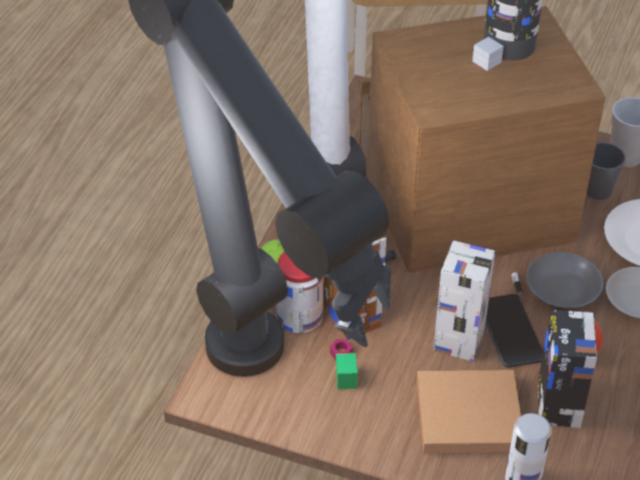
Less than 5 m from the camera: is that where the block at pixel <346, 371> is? yep
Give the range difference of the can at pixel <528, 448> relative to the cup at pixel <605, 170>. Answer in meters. -0.47
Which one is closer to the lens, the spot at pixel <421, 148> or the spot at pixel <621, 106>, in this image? spot at pixel <421, 148>
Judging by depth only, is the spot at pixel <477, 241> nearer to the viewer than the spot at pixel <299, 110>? yep
